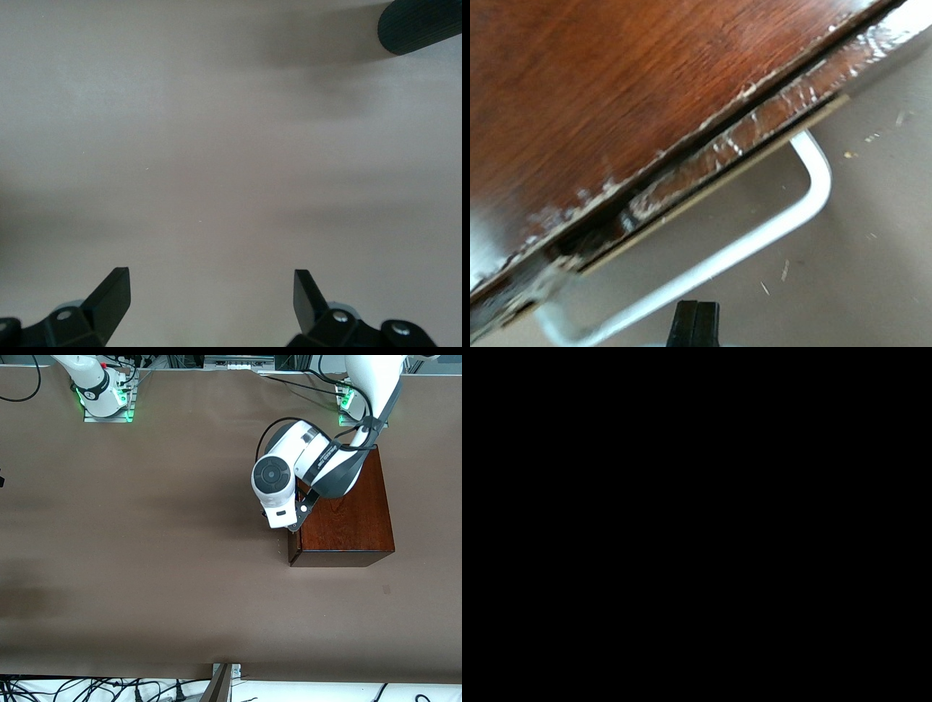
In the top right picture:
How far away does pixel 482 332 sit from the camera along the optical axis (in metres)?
0.206

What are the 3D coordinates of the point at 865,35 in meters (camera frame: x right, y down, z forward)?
(0.047, -0.040, 0.122)

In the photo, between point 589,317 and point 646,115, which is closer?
point 646,115

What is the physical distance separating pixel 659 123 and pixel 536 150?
0.048 metres

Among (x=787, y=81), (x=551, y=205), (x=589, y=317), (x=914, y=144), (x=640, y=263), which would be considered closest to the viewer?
(x=787, y=81)

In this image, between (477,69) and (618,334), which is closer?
(477,69)

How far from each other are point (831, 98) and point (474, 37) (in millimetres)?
126

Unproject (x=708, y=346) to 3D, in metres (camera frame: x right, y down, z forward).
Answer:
(0.002, 0.051, 0.130)

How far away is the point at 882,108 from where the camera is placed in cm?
30.4

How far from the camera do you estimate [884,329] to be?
324 millimetres

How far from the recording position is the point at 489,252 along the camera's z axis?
169mm

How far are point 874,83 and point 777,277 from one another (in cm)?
16.6

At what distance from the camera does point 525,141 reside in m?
0.155

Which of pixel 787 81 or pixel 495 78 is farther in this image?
pixel 495 78

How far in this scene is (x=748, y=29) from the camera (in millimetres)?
122

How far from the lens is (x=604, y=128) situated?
143mm

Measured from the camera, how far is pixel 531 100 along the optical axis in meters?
0.152

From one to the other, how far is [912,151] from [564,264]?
9.60 inches

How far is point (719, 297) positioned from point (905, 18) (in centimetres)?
29.4

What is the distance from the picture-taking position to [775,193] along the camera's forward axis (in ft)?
1.115

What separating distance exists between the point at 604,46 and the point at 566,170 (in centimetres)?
4.4

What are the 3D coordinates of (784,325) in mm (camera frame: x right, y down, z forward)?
(68, 122, 352)

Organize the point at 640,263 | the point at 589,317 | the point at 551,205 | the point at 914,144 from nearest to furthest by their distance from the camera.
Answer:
the point at 551,205
the point at 914,144
the point at 640,263
the point at 589,317
